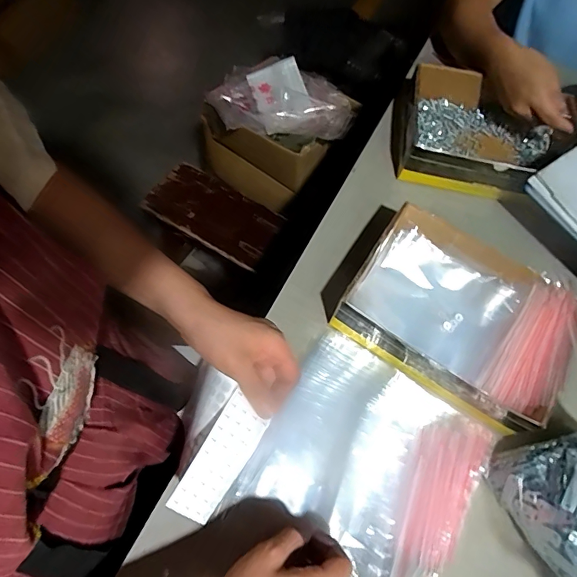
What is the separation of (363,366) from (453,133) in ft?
1.372

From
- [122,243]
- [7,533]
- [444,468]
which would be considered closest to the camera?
[7,533]

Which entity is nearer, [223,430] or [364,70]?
[223,430]

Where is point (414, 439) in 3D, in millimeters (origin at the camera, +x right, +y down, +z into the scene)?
(141, 168, 492)

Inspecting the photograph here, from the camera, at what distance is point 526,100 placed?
2.021ft

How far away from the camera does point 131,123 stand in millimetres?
1964

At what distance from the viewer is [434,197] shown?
2.213ft

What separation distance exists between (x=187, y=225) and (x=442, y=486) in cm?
67.4

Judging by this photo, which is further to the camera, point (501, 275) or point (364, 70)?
point (364, 70)

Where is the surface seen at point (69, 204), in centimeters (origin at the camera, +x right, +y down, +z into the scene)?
(-20.0, -7.7, 40.1)

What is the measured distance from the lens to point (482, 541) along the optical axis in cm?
46.6

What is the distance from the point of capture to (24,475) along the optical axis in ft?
0.752

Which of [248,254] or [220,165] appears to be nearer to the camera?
[248,254]

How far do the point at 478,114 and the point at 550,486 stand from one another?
54.8 centimetres

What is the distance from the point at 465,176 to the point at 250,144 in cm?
60.6

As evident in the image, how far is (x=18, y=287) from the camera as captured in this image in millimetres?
263

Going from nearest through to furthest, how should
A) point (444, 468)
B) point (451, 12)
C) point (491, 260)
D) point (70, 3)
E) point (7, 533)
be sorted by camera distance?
point (7, 533) → point (444, 468) → point (491, 260) → point (451, 12) → point (70, 3)

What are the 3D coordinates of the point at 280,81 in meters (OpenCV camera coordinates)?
(-0.019, -0.485, 1.034)

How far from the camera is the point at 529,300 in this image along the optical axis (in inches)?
20.28

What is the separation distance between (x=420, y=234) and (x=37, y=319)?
46.3cm

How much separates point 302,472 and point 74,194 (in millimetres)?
360

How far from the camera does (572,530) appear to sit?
41.9 cm

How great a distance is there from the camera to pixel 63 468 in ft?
1.139
